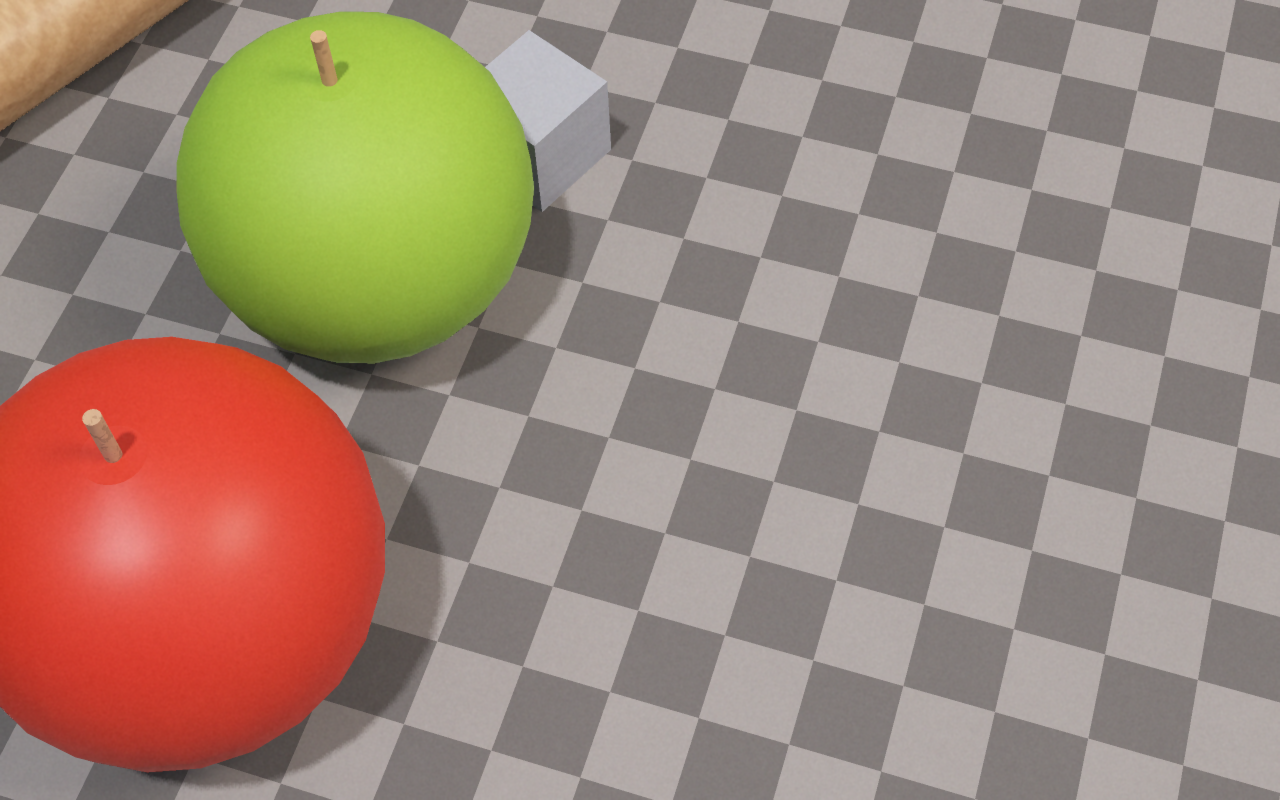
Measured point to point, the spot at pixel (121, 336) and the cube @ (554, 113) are 8.9 cm apart.
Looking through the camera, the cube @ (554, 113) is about 32.4 cm away.
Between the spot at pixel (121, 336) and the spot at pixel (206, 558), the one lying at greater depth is the spot at pixel (121, 336).
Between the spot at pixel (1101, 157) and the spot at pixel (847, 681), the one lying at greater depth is the spot at pixel (1101, 157).
